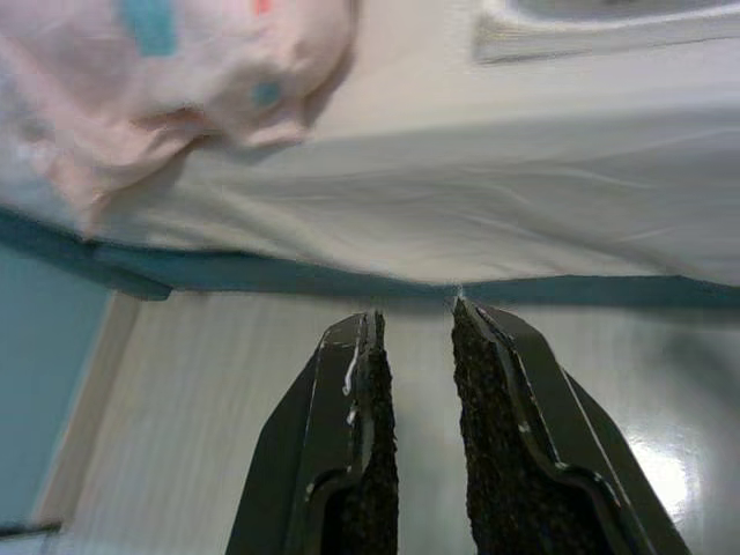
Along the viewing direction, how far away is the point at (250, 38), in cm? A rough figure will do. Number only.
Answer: 32
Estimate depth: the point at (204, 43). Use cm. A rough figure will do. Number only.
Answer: 33
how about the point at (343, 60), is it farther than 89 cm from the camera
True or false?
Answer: False
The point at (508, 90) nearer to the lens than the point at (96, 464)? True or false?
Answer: True
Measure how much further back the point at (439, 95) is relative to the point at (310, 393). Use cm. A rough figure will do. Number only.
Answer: 29
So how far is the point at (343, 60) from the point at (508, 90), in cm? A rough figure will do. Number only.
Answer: 15
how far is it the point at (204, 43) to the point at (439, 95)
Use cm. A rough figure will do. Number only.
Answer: 18
